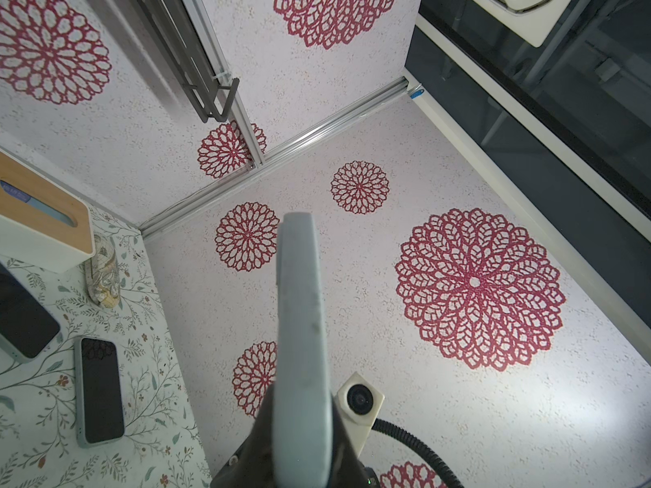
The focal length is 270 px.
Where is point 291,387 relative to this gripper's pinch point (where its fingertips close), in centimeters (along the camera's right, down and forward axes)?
(0.1, -2.2, -3.9)

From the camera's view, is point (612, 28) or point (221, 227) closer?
point (221, 227)

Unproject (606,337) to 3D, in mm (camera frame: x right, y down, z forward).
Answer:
(651, 205, 704)

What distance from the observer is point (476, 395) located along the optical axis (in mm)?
674

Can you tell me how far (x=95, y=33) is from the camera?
41.3 cm

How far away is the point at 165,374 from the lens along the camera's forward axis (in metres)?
0.575

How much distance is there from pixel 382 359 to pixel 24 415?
64.5cm

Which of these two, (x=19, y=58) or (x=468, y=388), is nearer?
(x=19, y=58)

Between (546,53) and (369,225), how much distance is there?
1758 millimetres

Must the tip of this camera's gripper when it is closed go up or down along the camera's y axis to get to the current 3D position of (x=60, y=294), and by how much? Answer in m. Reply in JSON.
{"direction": "down", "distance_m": 0.028}

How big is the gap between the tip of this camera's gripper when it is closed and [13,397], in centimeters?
41.8

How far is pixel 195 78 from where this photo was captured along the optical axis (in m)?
0.457

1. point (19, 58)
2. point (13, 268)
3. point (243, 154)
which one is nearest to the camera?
point (13, 268)

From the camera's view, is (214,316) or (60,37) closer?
(60,37)

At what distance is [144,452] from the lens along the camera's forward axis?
1.417 feet

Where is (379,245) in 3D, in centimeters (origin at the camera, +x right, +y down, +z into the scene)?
(14.5, 0.2, 78.4)

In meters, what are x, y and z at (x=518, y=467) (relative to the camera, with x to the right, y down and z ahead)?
(0.408, 0.447, 0.627)

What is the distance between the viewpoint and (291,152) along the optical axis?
861 millimetres

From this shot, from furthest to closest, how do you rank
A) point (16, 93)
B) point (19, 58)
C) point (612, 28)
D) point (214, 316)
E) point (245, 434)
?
1. point (612, 28)
2. point (214, 316)
3. point (245, 434)
4. point (16, 93)
5. point (19, 58)

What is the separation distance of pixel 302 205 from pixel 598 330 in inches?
30.93

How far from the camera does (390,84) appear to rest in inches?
34.89

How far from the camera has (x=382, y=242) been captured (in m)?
0.786

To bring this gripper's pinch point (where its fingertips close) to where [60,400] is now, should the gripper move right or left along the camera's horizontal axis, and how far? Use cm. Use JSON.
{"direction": "left", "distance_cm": 34.6}

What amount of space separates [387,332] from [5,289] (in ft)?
2.346

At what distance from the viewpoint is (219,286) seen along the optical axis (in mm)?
772

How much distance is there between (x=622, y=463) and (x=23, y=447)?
3.376 ft

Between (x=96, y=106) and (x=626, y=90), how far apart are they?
261.7cm
